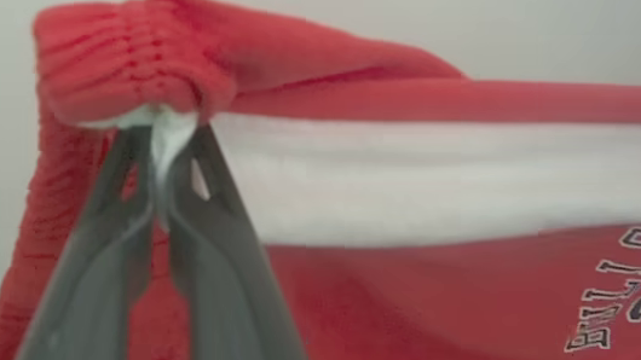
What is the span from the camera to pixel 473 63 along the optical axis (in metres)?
0.538

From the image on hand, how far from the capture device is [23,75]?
0.337 metres

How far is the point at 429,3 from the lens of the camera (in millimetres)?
479

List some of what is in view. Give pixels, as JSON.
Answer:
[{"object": "garment", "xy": [465, 301]}]

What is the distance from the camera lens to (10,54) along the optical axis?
0.326 metres
